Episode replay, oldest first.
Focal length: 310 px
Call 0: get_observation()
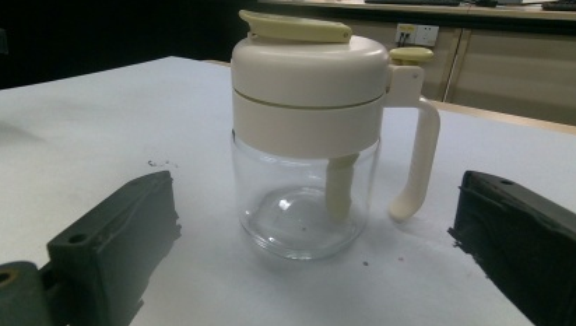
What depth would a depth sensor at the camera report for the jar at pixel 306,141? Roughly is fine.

13 cm

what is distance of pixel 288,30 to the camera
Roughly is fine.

13 cm

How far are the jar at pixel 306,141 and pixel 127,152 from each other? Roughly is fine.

22 cm

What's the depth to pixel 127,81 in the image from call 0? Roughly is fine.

49 cm

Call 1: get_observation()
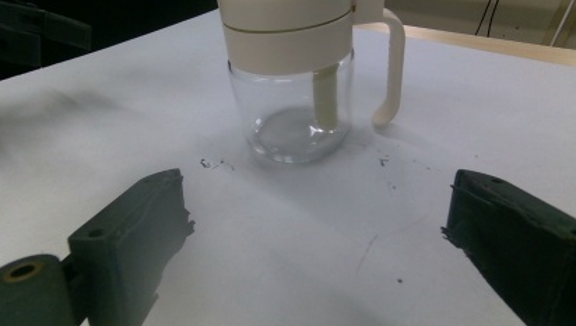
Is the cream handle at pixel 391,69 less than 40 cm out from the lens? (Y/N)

Y

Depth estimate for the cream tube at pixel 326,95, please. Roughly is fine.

19 cm

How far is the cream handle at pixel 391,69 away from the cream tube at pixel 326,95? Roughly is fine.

6 cm

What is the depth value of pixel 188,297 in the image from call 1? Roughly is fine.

15 cm

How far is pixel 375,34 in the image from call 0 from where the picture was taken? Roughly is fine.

141 cm

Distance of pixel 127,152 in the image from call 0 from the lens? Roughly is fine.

29 cm

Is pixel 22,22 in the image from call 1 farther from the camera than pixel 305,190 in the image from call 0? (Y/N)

Y

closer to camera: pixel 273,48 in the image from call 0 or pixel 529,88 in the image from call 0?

Pixel 273,48 in the image from call 0

